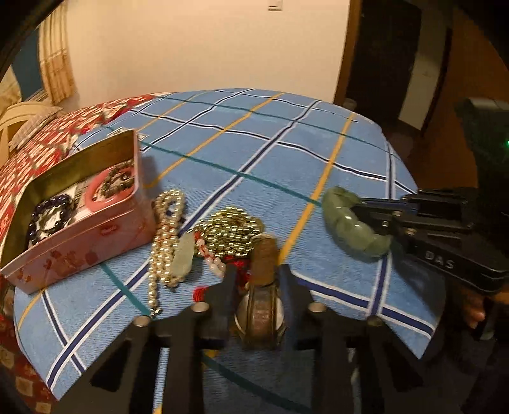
Of the brown strap at (262, 280) and the blue plaid bedspread at (270, 153), the one with the larger depth is the blue plaid bedspread.
A straight line from the blue plaid bedspread at (270, 153) to the pale green stone pendant at (183, 258) would be 0.159 meters long.
The estimated depth of the pale green stone pendant at (183, 258) from the camera is 0.128 meters.
The width of the brown strap at (262, 280) is 0.017 meters.
